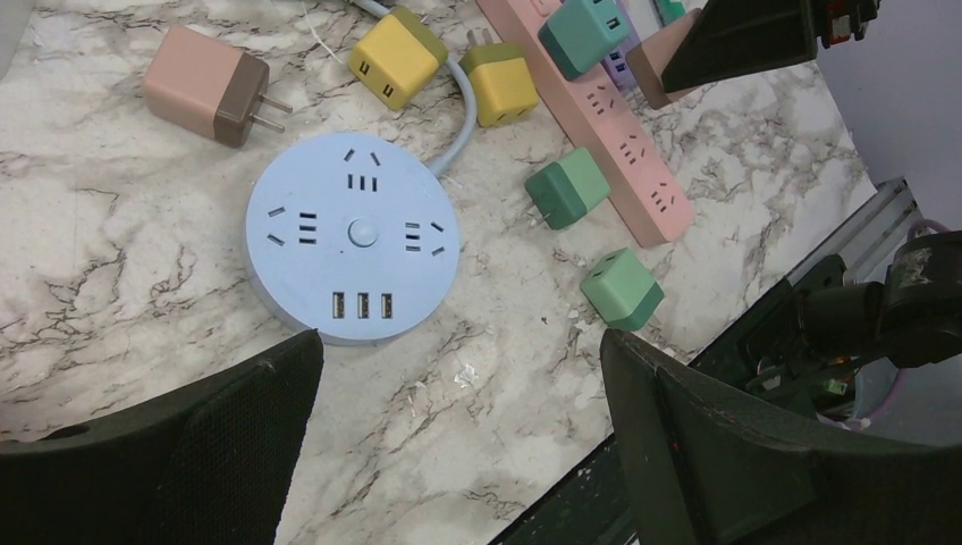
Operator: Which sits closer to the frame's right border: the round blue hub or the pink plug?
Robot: the round blue hub
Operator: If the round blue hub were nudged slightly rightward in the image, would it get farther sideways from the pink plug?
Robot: yes
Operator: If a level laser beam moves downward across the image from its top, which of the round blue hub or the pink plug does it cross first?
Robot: the pink plug
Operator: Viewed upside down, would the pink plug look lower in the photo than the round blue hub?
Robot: yes
